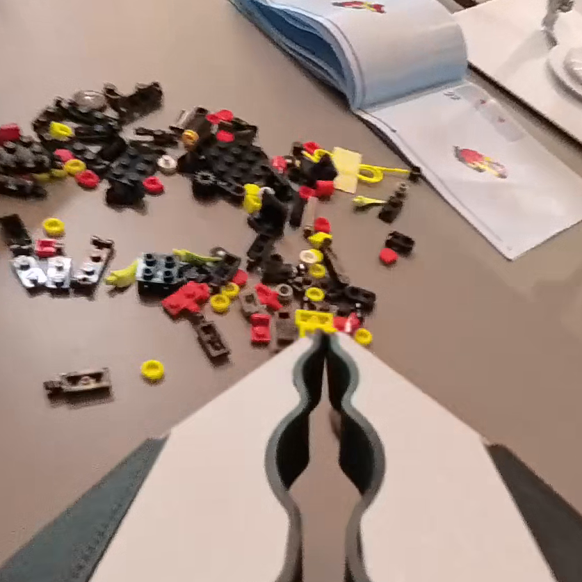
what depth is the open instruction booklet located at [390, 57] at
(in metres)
0.361 metres
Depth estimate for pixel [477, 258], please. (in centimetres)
29.3 centimetres
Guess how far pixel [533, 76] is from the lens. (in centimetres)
42.1 centimetres
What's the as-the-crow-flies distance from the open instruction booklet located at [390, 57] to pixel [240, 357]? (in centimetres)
22.5 centimetres
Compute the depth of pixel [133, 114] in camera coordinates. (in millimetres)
317 millimetres
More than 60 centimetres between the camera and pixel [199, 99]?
no
